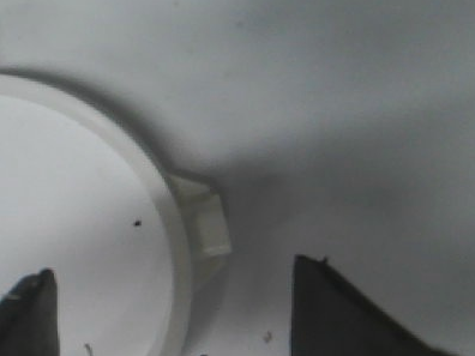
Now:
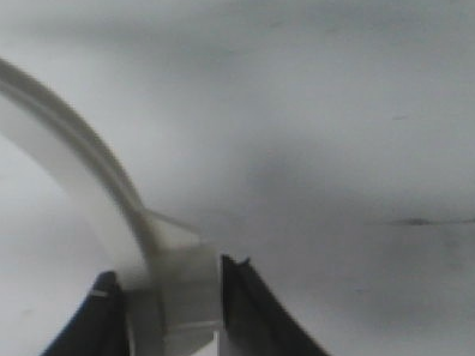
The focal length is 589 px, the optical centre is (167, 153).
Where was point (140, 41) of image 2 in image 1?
out of view
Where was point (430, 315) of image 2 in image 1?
out of view
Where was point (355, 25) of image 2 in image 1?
out of view
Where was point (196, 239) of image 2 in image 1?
moved
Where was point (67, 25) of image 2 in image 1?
out of view
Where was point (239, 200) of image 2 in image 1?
out of view
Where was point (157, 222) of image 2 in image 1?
moved
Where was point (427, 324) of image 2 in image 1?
out of view
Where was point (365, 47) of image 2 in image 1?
out of view
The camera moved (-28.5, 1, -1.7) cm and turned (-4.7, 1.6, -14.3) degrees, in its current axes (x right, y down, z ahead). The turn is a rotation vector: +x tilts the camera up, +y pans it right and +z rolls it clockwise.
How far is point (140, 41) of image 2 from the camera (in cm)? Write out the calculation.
Same point in image 1: out of view, so can't triangulate
Estimated depth ~ 20.6 cm
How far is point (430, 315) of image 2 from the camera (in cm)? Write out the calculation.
Same point in image 1: out of view, so can't triangulate
Estimated depth ~ 22.2 cm
